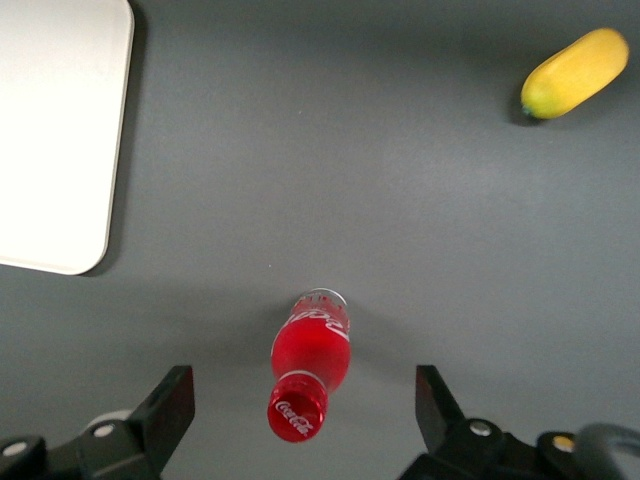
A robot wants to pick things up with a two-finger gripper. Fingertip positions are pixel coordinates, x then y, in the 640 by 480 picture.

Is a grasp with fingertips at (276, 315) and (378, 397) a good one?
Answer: No

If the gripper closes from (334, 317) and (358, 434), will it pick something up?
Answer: No

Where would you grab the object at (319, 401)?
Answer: [[253, 343], [353, 426]]

